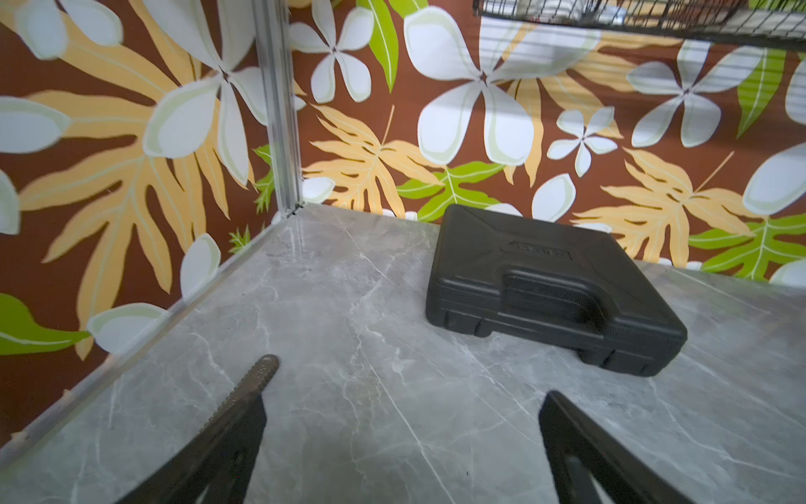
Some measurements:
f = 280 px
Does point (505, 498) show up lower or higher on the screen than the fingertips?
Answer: Lower
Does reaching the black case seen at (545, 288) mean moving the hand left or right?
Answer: Right
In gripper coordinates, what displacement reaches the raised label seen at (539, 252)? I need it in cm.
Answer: 15.9 cm right; 6.2 cm down; 22.7 cm forward
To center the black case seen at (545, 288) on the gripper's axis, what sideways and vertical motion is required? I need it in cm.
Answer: 15.0 cm right; 7.9 cm down
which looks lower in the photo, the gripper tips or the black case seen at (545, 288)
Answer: The gripper tips
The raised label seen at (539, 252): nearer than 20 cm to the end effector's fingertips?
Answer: No
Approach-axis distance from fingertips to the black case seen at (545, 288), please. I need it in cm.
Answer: Around 18.3 cm
